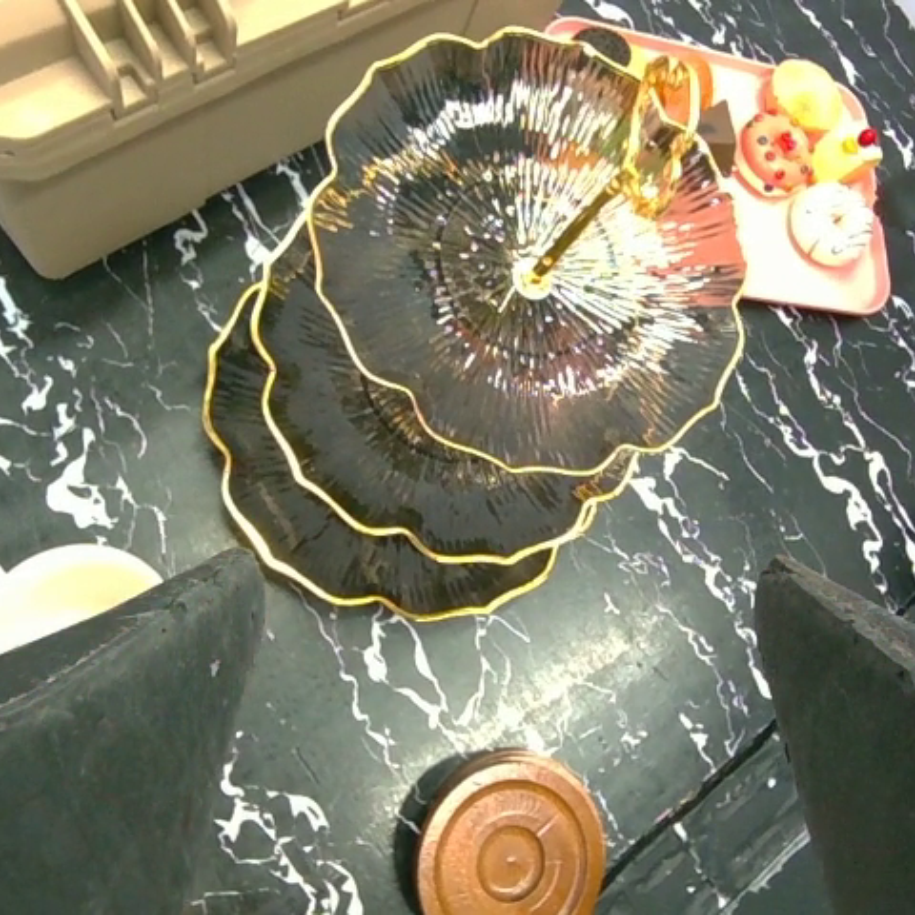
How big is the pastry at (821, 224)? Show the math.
Actual span ≈ 7.0 cm
Opposite edges: (790, 224), (874, 224)
Span in pixels = 874 − 790 = 84 px
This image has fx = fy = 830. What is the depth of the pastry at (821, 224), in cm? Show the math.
Distance from the camera = focal length × actual span / span in pixels = 830 × 7.0 / 84 = 69.2 cm
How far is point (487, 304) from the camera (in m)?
0.290
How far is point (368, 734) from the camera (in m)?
0.484
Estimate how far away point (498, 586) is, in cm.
48.8
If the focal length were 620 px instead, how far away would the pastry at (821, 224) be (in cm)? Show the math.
Distance from the camera = focal length × actual span / span in pixels = 620 × 7.0 / 84 = 51.7 cm
